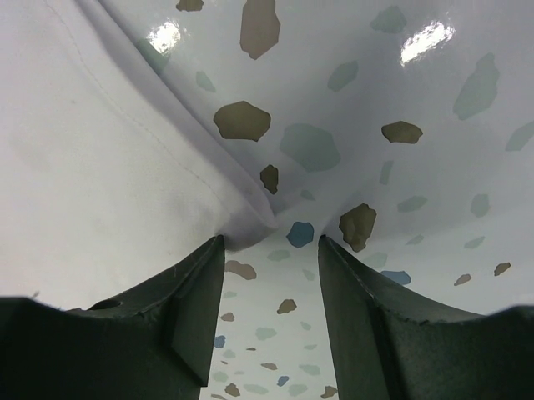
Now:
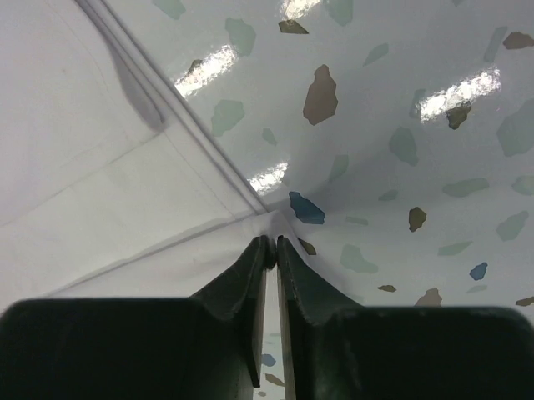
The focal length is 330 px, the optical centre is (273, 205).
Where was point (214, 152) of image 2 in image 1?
out of view
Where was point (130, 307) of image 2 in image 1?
on the gripper
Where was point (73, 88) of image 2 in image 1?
out of view
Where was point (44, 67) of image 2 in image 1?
out of view
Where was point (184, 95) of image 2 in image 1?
out of view
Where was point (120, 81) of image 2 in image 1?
out of view
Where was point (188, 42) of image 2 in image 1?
out of view
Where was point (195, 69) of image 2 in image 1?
out of view
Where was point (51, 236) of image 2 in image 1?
out of view
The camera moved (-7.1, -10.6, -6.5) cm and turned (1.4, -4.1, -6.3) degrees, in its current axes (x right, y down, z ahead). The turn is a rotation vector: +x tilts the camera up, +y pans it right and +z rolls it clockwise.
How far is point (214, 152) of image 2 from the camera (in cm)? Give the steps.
Match in image 1: out of view, so can't triangulate
Depth ~ 15.2 cm
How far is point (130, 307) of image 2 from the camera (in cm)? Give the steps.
Match in image 1: it moves with the camera, so can't triangulate
Depth ~ 3.6 cm
